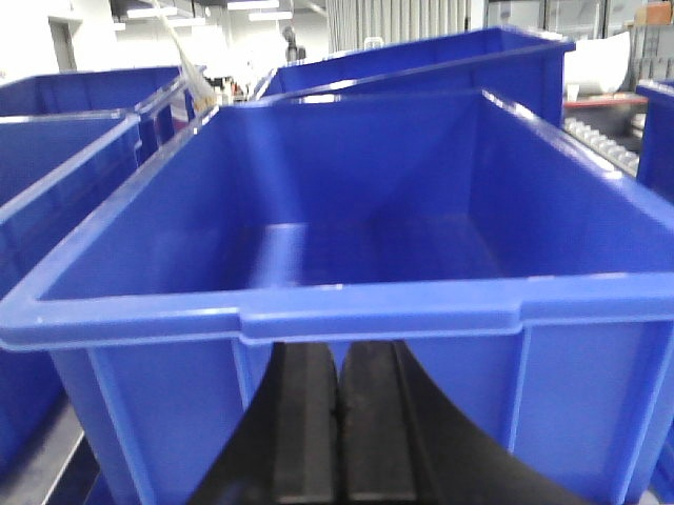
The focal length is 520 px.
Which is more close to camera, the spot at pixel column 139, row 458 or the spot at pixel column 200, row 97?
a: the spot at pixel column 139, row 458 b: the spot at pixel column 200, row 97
a
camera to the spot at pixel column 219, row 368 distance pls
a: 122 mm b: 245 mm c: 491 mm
b
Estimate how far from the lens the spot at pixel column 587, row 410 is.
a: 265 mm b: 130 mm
a
